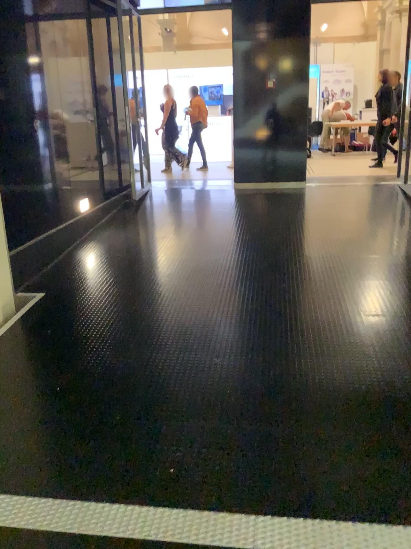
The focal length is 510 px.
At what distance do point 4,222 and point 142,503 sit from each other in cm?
341

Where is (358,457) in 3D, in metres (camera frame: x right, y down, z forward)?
(0.67, 0.80, 2.25)

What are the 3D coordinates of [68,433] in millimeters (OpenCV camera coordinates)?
(-658, 764, 2474)

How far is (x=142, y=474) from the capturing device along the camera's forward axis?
7.21 feet

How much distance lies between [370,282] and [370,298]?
13.5 inches

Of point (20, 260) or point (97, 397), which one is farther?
point (20, 260)

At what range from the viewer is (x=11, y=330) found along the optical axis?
11.5 ft

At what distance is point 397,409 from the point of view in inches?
100

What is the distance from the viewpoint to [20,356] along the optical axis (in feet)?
10.4

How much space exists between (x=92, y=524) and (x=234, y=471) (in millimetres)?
607

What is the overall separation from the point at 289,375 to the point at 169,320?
1.05 m

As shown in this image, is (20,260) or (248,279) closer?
(248,279)

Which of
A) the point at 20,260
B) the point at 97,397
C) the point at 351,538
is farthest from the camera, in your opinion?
the point at 20,260

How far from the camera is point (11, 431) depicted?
2500mm

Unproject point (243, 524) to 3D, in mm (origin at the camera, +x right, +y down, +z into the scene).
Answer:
(142, 929, 1922)

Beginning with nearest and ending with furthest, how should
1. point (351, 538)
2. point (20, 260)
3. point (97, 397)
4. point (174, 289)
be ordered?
1. point (351, 538)
2. point (97, 397)
3. point (174, 289)
4. point (20, 260)

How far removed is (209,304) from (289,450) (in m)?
1.65

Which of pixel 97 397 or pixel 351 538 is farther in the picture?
pixel 97 397

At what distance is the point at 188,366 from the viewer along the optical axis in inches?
118

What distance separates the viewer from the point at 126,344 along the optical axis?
129 inches

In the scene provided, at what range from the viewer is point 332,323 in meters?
3.45

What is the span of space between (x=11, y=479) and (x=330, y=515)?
1.32 m

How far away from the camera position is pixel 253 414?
257 cm
